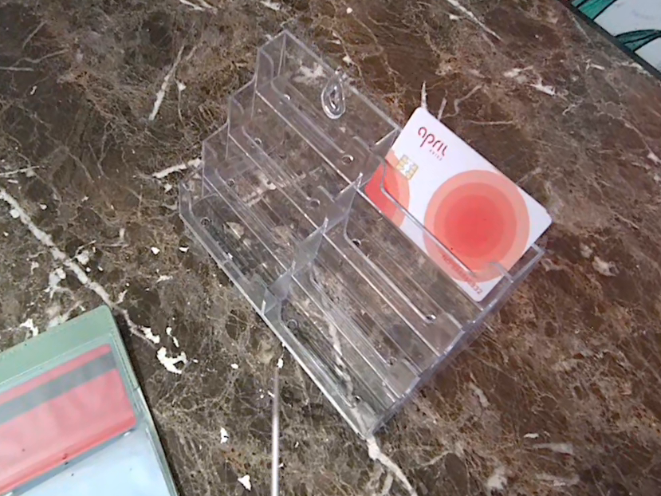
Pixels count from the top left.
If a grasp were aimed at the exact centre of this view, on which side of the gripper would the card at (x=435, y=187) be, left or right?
Right
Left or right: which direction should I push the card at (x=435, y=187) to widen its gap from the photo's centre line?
Right
